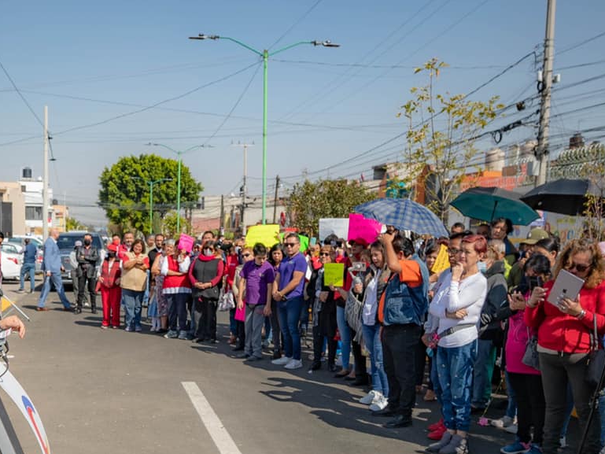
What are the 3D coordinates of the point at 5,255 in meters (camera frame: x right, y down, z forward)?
(-11.12, 1.03, 27.87)

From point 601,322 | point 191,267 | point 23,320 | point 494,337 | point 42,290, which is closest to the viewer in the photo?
point 23,320

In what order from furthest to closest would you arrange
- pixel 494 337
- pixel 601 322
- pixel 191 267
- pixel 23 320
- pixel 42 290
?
pixel 42 290 > pixel 191 267 > pixel 494 337 > pixel 601 322 > pixel 23 320

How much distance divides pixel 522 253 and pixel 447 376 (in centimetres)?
324

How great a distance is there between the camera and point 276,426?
8251 millimetres

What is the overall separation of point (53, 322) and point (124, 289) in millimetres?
2371

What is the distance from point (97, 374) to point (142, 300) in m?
6.18

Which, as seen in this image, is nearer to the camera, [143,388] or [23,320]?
[23,320]

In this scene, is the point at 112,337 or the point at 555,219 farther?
the point at 555,219

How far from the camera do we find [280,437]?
7797mm

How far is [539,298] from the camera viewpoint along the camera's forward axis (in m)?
7.13

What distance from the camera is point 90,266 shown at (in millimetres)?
20275

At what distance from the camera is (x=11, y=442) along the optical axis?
3.74 metres

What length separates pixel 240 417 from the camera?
8.62 meters

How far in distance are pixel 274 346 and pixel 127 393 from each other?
15.2 feet

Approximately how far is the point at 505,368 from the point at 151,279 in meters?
10.8

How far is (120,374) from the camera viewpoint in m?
11.1

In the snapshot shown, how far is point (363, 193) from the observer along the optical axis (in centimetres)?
5292

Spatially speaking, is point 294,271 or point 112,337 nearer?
point 294,271

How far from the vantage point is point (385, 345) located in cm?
857

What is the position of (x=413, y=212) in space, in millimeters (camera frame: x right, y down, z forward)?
(1549, -146, 11649)

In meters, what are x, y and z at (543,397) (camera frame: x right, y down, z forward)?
(2.24, 1.64, 7.48)

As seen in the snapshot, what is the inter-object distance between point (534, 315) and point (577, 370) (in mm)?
671
